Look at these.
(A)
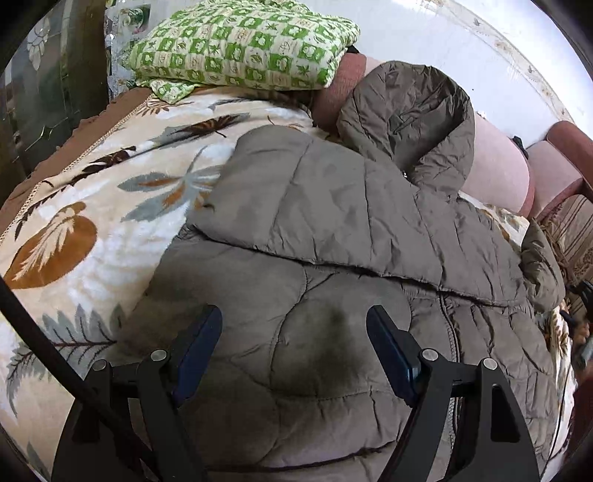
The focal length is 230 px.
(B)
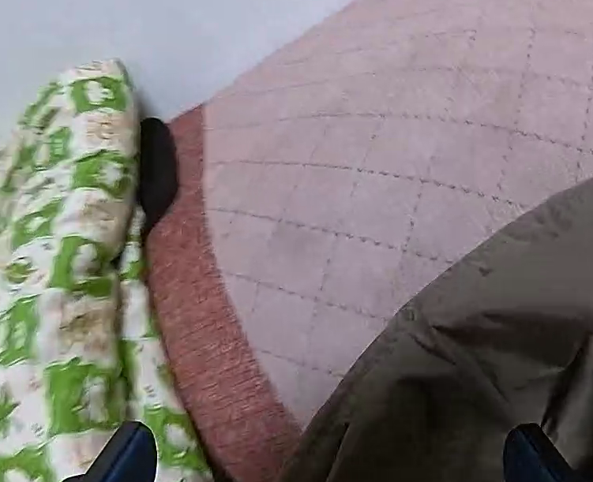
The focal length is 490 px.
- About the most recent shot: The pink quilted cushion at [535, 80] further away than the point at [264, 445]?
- No
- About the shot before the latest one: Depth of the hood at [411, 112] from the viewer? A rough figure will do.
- Depth: 35 centimeters.
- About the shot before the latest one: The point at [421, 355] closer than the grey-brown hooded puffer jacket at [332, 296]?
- Yes
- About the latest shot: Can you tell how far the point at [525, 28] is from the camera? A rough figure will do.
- Around 22 centimeters.
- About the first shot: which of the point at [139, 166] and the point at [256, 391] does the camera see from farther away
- The farther one is the point at [139, 166].
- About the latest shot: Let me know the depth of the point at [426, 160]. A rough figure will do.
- The camera is 22 centimeters from the point at [426, 160].
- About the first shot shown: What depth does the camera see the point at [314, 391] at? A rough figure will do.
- That's 11 centimeters.
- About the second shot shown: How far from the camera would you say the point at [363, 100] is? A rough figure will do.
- 26 centimeters, roughly.
